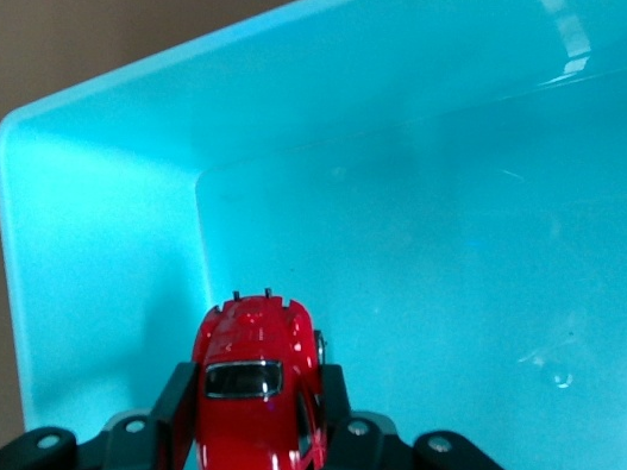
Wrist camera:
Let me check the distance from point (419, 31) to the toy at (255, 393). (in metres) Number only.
0.114
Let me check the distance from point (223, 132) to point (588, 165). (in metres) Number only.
0.143
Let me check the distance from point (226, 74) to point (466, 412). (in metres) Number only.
0.164
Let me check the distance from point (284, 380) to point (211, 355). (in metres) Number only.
0.024
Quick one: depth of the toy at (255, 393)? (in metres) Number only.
0.135
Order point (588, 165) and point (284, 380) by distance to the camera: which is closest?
point (284, 380)
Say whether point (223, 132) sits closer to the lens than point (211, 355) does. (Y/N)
N
